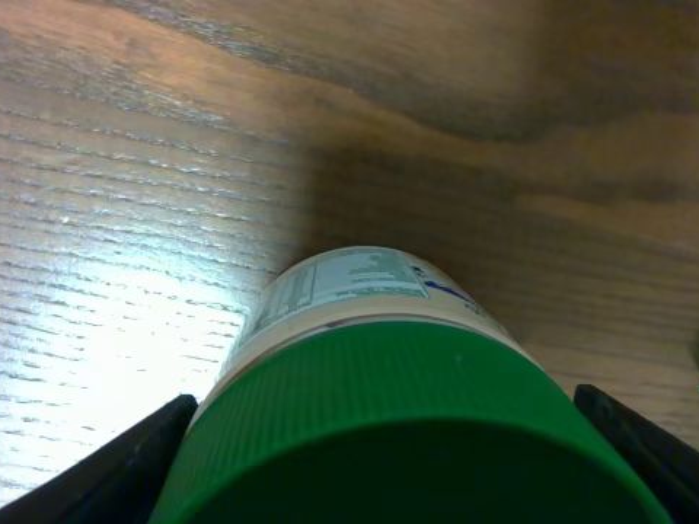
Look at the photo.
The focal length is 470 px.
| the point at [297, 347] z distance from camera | 70 millimeters. |
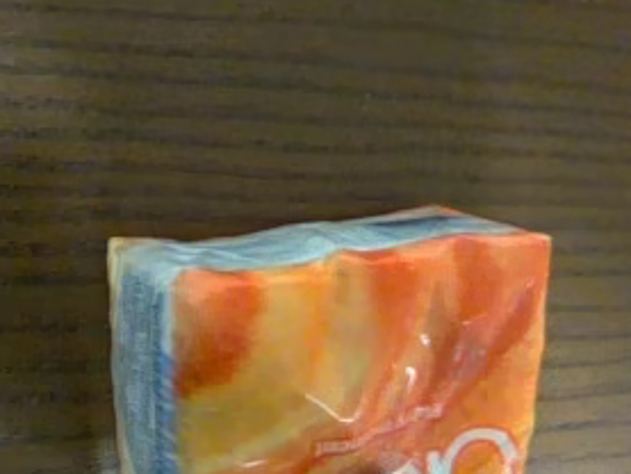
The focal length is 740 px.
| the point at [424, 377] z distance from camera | 88 millimeters. |
